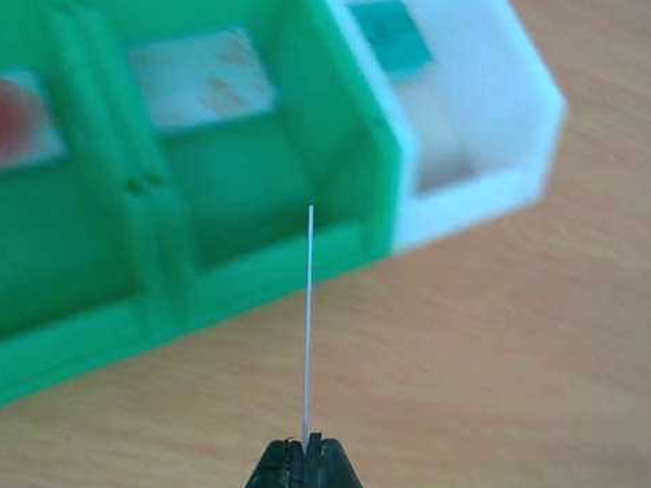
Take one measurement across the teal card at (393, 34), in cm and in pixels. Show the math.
Real size ≈ 5.9 cm
Edges: (374, 0), (414, 72)
Size in the image = √((414 - 374)² + (72 - 0)²) = 82 px
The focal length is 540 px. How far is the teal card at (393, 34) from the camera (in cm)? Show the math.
Depth = focal length · real size / size in the image = 540 · 5.9 / 82 = 38.9 cm
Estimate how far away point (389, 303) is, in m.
0.326
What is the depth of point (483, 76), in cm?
34.8
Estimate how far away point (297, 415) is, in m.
0.290
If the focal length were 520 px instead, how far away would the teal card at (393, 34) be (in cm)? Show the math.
Depth = focal length · real size / size in the image = 520 · 5.9 / 82 = 37.4 cm
